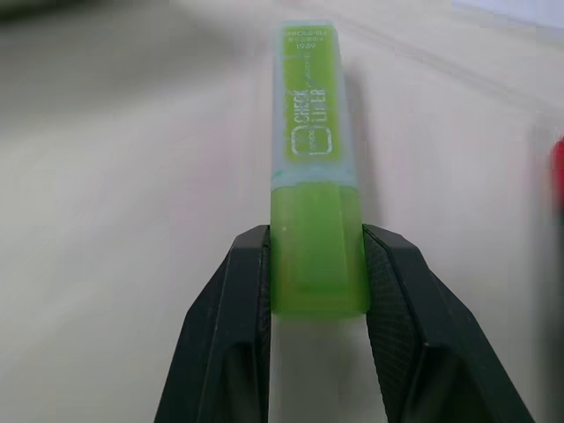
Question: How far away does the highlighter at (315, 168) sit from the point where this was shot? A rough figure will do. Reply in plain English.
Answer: From where the picture was taken, the highlighter at (315, 168) is about 10 cm away.

